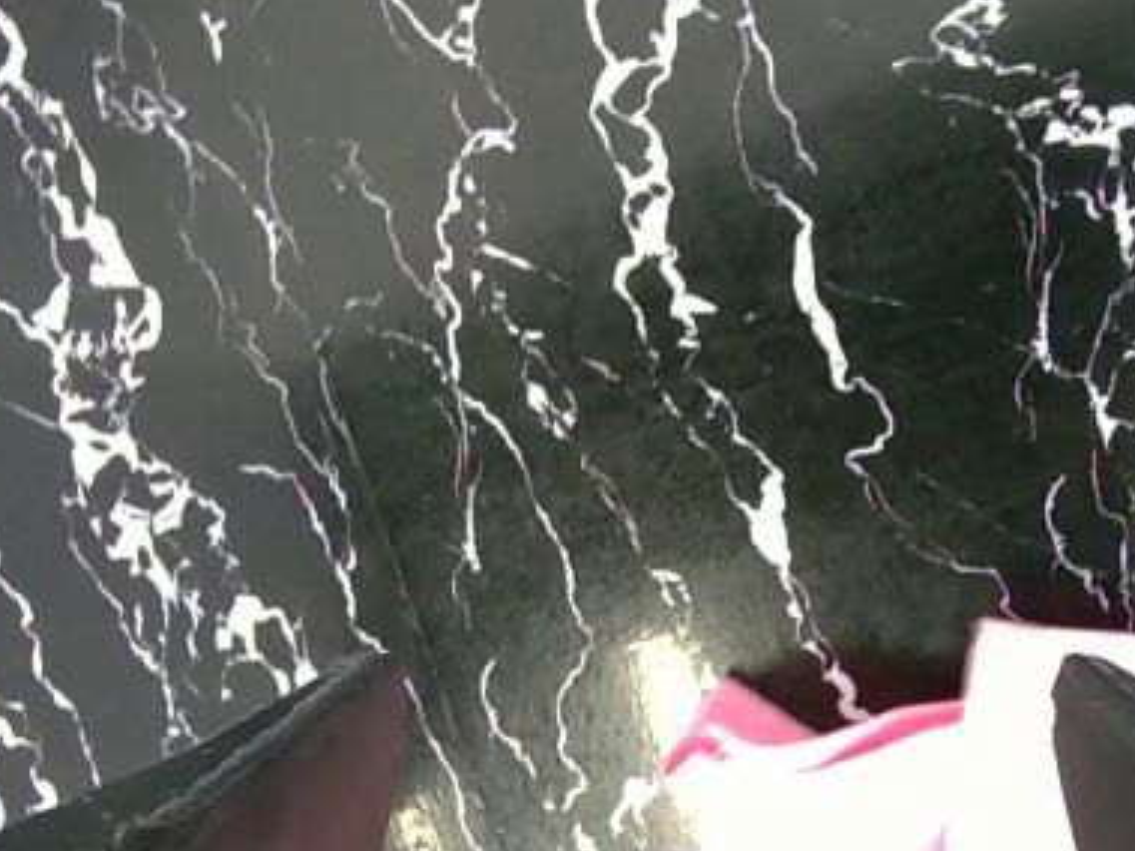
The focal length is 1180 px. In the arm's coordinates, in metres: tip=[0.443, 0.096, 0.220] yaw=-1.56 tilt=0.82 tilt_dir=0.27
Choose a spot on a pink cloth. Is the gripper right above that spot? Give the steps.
Pink cloth: pixel (893, 834)
Where the gripper would land: (916, 544)
Gap right in the picture ≈ -0.002 m
Gap up in the picture ≈ -0.078 m
Picture right, in the arm's axes = (cos(yaw), sin(yaw)) = (cos(-1.56), sin(-1.56)) = (0.011, -1.000)
Picture up, in the arm's axes = (-sin(yaw), cos(yaw)) = (1.000, 0.011)
Move = gap right × picture right + gap up × picture up = -0.002 × (0.011, -1.000) + (-0.078) × (1.000, 0.011) = (-0.078, 0.001) m
Target = tip + move = (0.443, 0.096) + (-0.078, 0.001) = (0.365, 0.097) m
Length of the move = √((-0.078)² + 0.001²) = 0.078 m
Lined up (within 0.02 m)? 0.078 ≥ 0.02, so no
